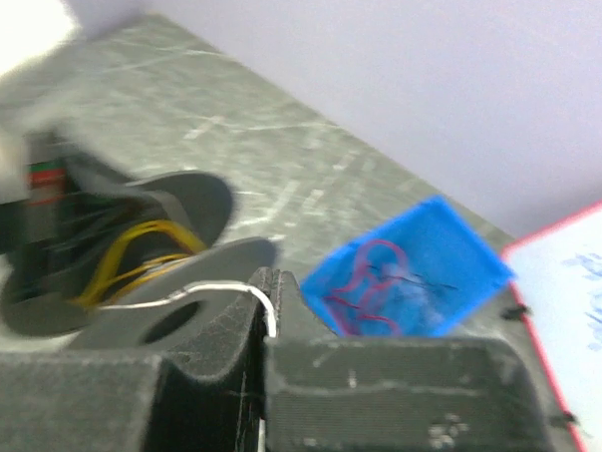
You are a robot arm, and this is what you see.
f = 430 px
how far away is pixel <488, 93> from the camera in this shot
64.3 cm

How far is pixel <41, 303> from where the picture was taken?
25.3 cm

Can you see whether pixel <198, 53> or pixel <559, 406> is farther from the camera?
Pixel <198, 53>

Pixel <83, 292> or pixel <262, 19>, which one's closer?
Pixel <83, 292>

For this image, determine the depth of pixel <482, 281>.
60.0 cm

